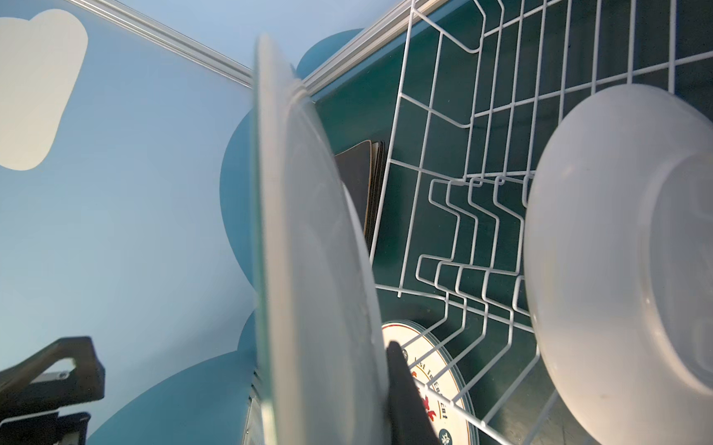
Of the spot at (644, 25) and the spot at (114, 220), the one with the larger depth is the spot at (114, 220).
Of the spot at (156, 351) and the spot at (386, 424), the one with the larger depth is the spot at (156, 351).
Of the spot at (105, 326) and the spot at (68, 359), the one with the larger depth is the spot at (105, 326).
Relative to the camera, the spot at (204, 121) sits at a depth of 72.1 cm.
